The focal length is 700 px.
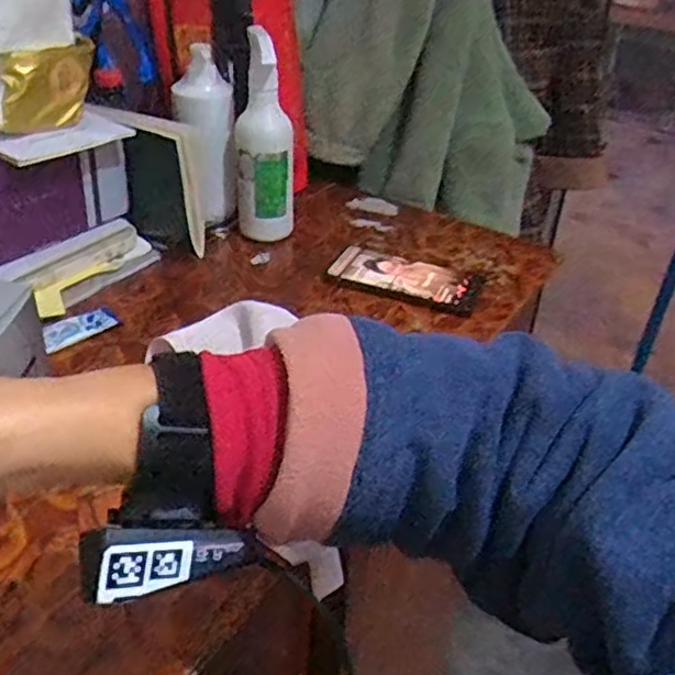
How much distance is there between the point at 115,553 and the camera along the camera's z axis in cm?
27.6

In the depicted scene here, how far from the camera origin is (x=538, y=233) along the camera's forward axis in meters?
1.203

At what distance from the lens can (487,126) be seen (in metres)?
0.958

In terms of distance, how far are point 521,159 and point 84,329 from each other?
68.5cm

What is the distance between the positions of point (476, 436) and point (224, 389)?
0.368 feet

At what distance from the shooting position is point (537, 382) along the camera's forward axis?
31.9 centimetres

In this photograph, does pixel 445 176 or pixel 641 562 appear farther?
pixel 445 176

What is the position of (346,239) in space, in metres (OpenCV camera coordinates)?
(0.012, -0.125, 0.882)

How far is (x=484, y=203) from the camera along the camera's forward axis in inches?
39.69

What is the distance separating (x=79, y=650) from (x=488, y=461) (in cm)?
26.4

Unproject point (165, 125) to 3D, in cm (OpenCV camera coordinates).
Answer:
(-17.3, -21.3, 70.2)

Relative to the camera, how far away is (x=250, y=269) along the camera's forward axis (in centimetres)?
77.7

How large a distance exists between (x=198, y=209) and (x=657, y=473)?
0.556m

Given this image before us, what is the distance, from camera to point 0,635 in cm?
40.3

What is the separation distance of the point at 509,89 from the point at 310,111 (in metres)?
0.267

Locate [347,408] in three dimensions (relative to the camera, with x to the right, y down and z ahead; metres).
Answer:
(0.004, 0.029, 0.289)

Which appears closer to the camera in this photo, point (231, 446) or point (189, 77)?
point (231, 446)

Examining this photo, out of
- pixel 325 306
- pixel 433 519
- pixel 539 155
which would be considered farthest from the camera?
pixel 539 155

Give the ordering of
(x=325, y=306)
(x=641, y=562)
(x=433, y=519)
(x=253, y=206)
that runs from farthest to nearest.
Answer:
(x=253, y=206) > (x=325, y=306) > (x=433, y=519) > (x=641, y=562)

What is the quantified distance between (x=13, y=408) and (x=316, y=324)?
13.2 centimetres

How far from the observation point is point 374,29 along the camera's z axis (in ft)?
2.774

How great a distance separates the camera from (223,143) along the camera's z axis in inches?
31.31

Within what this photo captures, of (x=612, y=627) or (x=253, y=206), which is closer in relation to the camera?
(x=612, y=627)
